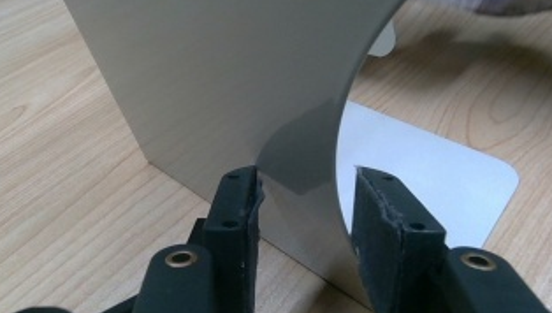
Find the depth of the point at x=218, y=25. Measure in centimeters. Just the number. 8.1
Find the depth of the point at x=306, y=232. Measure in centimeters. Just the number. 10.0
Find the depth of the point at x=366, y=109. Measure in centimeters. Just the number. 18.8
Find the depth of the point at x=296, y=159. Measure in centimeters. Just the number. 8.7
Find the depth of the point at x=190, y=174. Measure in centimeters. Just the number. 15.2
